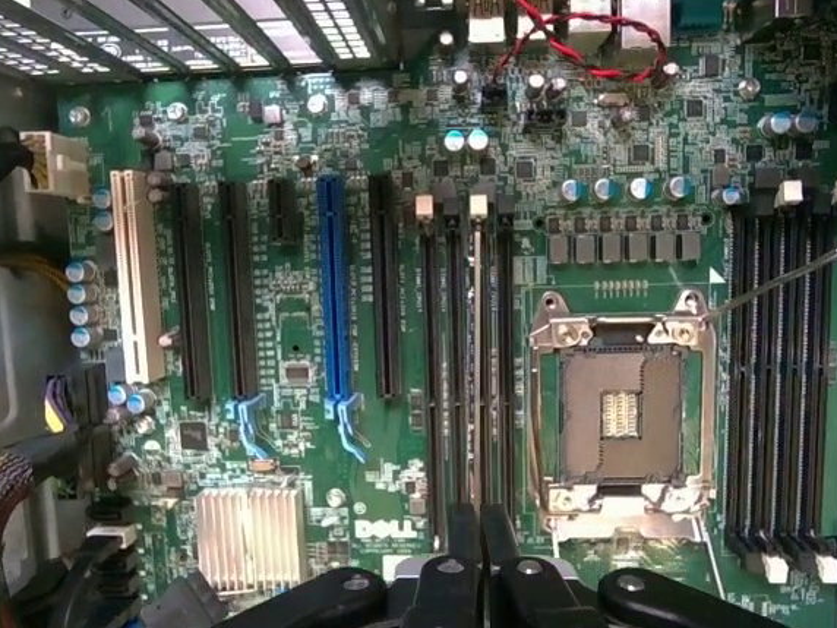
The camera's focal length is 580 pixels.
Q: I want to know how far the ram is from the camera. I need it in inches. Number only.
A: 9.4
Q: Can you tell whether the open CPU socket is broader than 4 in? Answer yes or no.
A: No
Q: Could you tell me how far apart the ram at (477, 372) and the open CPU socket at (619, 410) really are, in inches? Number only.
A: 2.4
